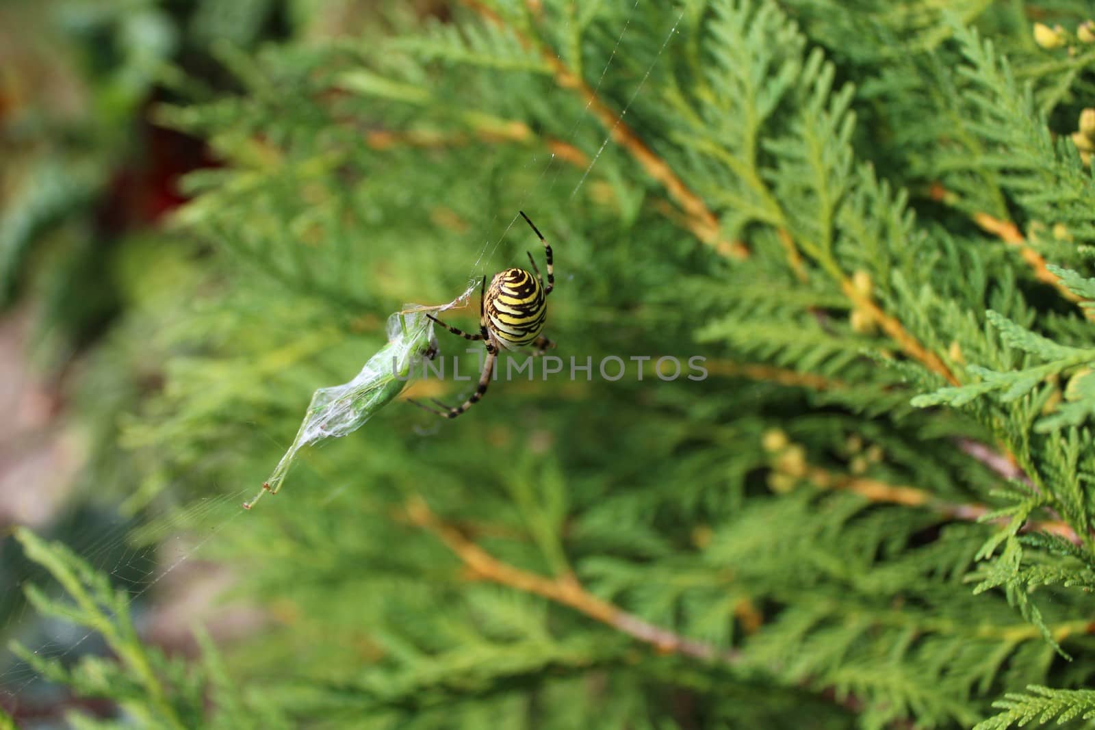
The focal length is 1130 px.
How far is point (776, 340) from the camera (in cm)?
17.1
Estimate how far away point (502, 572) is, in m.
0.24
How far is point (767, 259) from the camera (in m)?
0.18
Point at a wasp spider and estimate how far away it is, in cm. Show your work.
Position in the image: (506, 317)
Opposite edges: (449, 416), (550, 245)
Span in pixels = √((550 − 449)² + (416 − 245)²) = 199 px
Real span ≈ 2.9 cm
Depth = focal length × real span / span in pixels = 1130 × 2.9 / 199 = 16.5 cm
